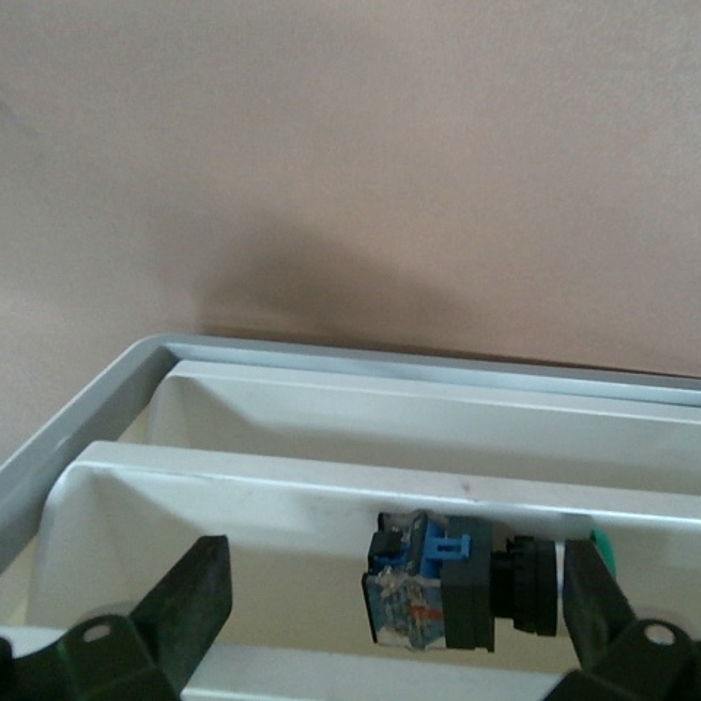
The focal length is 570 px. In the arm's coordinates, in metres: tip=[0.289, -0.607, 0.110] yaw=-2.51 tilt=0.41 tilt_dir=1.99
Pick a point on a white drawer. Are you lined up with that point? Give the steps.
White drawer: at (443, 489)
Spot straight below the gripper: (396, 570)
Offset right in the picture ≈ 0.012 m
Offset up in the picture ≈ 0.008 m
Picture right, in the arm's axes = (cos(yaw), sin(yaw)) = (cos(-2.51), sin(-2.51)) = (-0.807, -0.590)
Picture up, in the arm's axes = (-sin(yaw), cos(yaw)) = (0.590, -0.807)
Move = offset right · picture right + offset up · picture up = 0.012 · (-0.807, -0.590) + 0.008 · (0.590, -0.807) = (-0.005, -0.014) m
Goal = tip + move = (0.289, -0.607) + (-0.005, -0.014) = (0.284, -0.621) m
Distance to move = √((-0.005)² + (-0.014)²) = 0.015 m
Lined up (within 0.02 m)? 0.015 < 0.02, so yes
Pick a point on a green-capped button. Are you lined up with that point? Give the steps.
Green-capped button: at (459, 576)
Spot straight below the gripper: (396, 570)
Offset right in the picture ≈ 0.018 m
Offset up in the picture ≈ -0.006 m
Picture right, in the arm's axes = (cos(yaw), sin(yaw)) = (cos(-2.51), sin(-2.51)) = (-0.807, -0.590)
Picture up, in the arm's axes = (-sin(yaw), cos(yaw)) = (0.590, -0.807)
Move = offset right · picture right + offset up · picture up = 0.018 · (-0.807, -0.590) + (-0.006) · (0.590, -0.807) = (-0.018, -0.006) m
Goal = tip + move = (0.289, -0.607) + (-0.018, -0.006) = (0.271, -0.613) m
Distance to move = √((-0.018)² + (-0.006)²) = 0.019 m
Lined up (within 0.02 m)? 0.019 < 0.02, so yes
